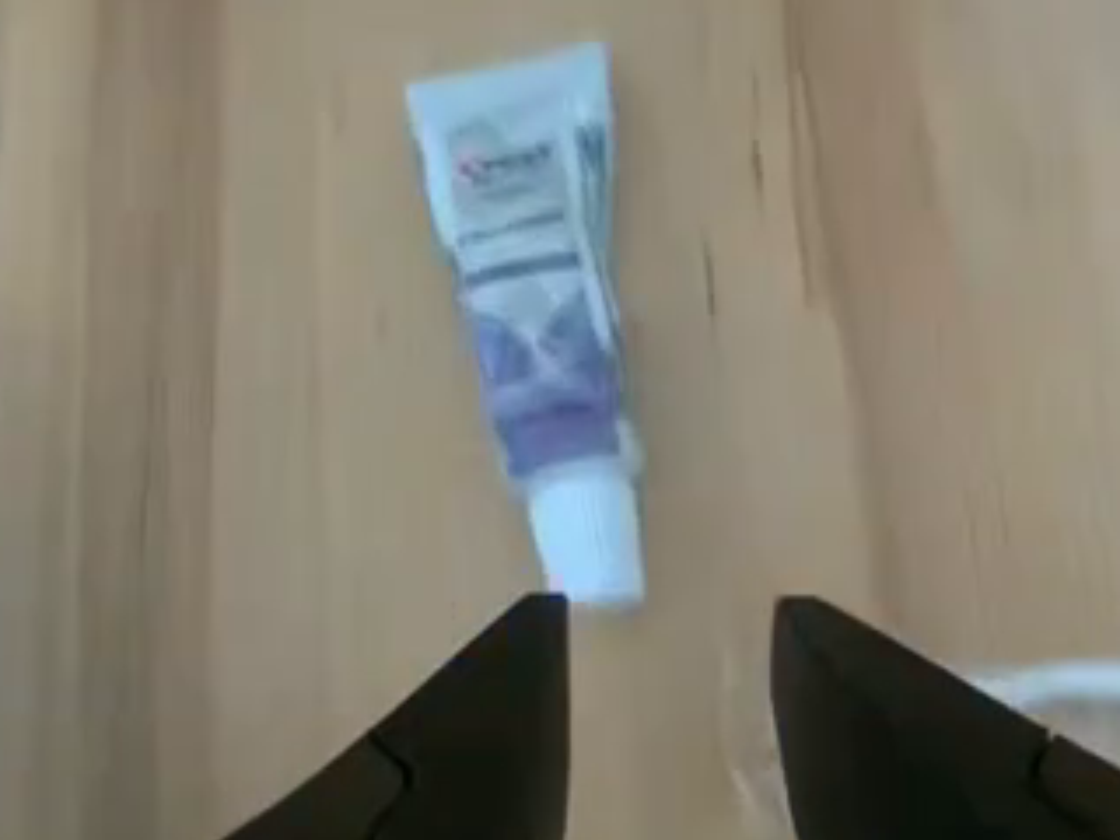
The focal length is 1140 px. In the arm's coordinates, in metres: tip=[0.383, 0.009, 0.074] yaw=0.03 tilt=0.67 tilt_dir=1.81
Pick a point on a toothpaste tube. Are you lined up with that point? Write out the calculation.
Toothpaste tube: at (512, 120)
Where the gripper would land, going straight down: (717, 720)
Offset right in the picture: about -0.031 m
Offset up in the picture: about 0.103 m
Picture right, in the arm's axes = (cos(yaw), sin(yaw)) = (cos(0.03), sin(0.03)) = (1.000, 0.030)
Picture up, in the arm's axes = (-sin(yaw), cos(yaw)) = (-0.030, 1.000)
Move = offset right * picture right + offset up * picture up = -0.031 * (1.000, 0.030) + 0.103 * (-0.030, 1.000) = (-0.034, 0.102) m
New position = tip + move = (0.383, 0.009) + (-0.034, 0.102) = (0.349, 0.111) m
Length of the move = sqrt((-0.034)^2 + 0.102^2) = 0.108 m
Lined up (within 0.02 m)? 0.108 >= 0.02, so no
